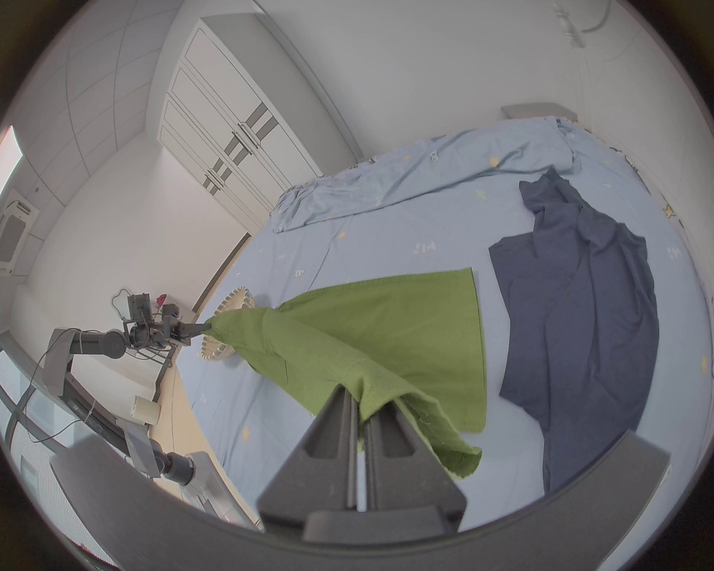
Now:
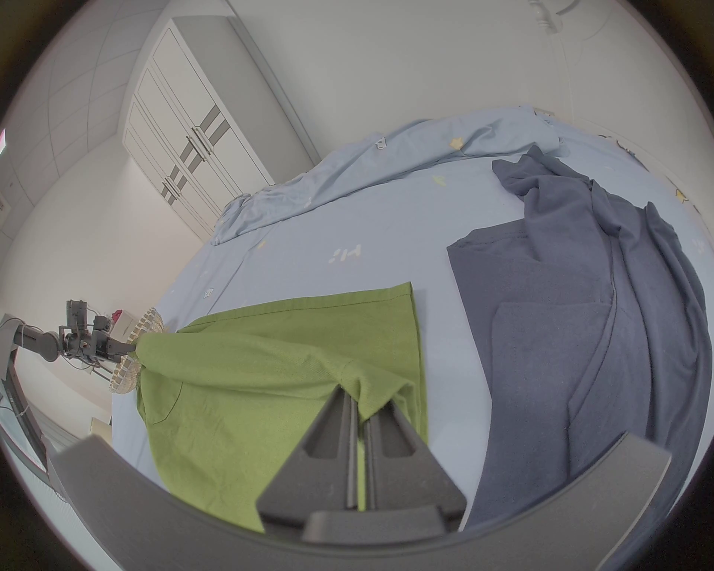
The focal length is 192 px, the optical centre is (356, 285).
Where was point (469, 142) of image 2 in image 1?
[503, 161]
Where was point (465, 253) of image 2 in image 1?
[498, 252]
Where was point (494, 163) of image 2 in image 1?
[520, 183]
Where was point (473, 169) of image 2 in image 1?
[505, 185]
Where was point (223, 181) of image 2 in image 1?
[270, 173]
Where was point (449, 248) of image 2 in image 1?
[489, 248]
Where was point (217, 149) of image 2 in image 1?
[264, 143]
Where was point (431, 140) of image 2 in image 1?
[474, 157]
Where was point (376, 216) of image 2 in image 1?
[439, 221]
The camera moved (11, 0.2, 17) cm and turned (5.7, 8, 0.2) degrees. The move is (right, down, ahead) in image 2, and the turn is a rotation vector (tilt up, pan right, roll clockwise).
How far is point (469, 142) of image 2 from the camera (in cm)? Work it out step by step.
Same point in image 1: (503, 161)
Lens distortion: too large to triangulate
Depth ≈ 32.8 cm
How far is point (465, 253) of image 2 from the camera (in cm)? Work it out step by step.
Same point in image 1: (498, 252)
Lens distortion: too large to triangulate
Depth ≈ 18.2 cm
